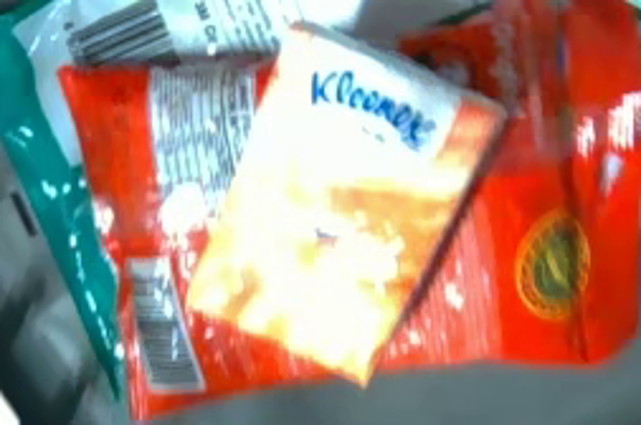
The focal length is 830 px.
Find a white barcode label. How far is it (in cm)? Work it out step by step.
Pixel: (173, 373)
Edges: (139, 260), (179, 394)
Size in pixels = √((179 − 139)² + (394 − 260)²) = 140 px
Physical size ≈ 4.3 cm
Depth = focal length × physical size ÷ size in pixels = 830 × 4.3 ÷ 140 = 25.5 cm
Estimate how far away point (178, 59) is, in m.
0.24
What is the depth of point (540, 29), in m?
0.20
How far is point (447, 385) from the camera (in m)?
0.27
